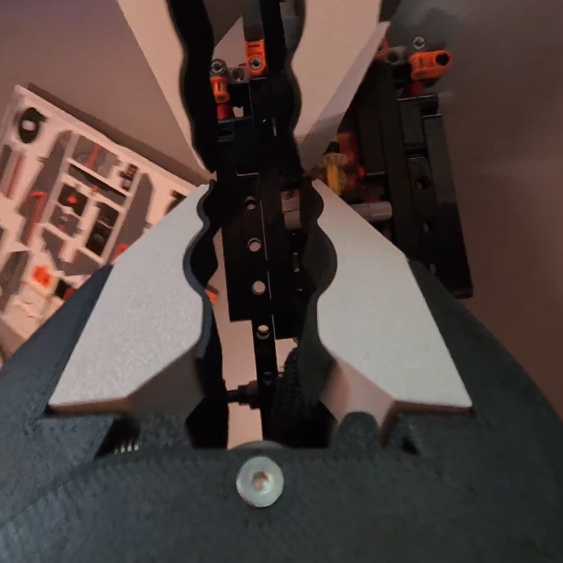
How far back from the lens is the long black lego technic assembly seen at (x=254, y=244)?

Around 5.5 inches

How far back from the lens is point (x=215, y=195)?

Around 4.7 inches

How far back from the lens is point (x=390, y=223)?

Around 5.7 inches

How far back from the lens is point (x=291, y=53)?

Around 3.6 inches

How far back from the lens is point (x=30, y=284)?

Around 9.6 inches

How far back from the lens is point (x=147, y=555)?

Around 1.9 inches

